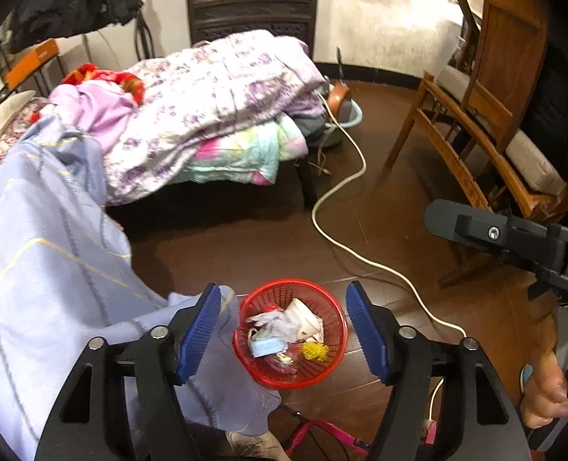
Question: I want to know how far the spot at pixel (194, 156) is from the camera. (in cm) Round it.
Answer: approx. 44 centimeters

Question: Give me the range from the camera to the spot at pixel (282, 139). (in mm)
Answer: approx. 460 millimeters

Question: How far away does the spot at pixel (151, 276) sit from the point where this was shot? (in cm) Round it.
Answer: approx. 60 centimeters

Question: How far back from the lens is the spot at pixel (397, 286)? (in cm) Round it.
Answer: approx. 62 centimeters

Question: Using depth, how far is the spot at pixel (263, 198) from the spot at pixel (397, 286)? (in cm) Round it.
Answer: approx. 50 centimeters

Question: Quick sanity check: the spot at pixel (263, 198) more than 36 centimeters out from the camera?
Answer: yes

